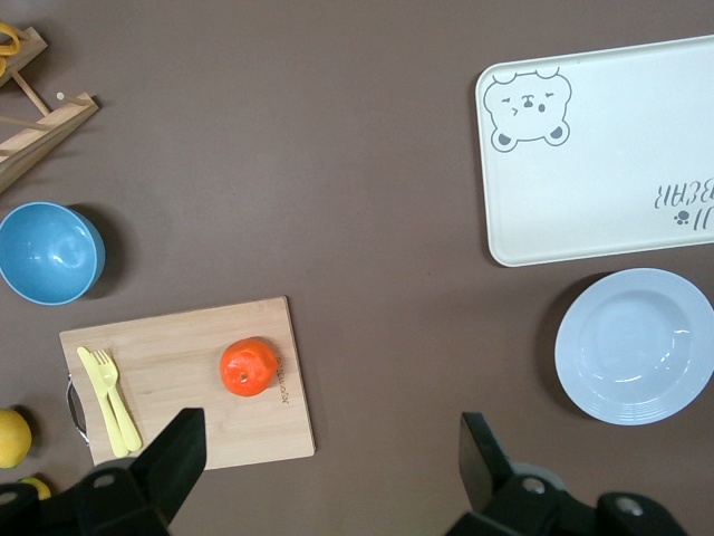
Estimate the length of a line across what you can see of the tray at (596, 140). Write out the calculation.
Real span ≈ 26.4 cm
Edge pixels: (590, 53), (614, 253)
Span in pixels = √((614 − 590)² + (253 − 53)²) = 201 px
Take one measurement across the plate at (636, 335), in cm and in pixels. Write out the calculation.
Real span ≈ 22.0 cm
Edge pixels: (634, 269), (634, 424)
Span in pixels = 424 − 269 = 155 px
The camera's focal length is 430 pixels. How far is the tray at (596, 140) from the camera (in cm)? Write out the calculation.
Distance = focal length × real span ÷ span in pixels = 430 × 26.4 ÷ 201 = 56.5 cm
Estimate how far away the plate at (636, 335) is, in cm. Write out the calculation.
Distance = focal length × real span ÷ span in pixels = 430 × 22.0 ÷ 155 = 61.0 cm
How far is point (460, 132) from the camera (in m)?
0.57
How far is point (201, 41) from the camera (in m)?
0.56
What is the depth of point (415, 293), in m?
0.60
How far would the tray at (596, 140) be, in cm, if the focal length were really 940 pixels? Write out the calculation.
Distance = focal length × real span ÷ span in pixels = 940 × 26.4 ÷ 201 = 123.5 cm
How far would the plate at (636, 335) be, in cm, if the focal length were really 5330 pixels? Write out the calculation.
Distance = focal length × real span ÷ span in pixels = 5330 × 22.0 ÷ 155 = 756.5 cm
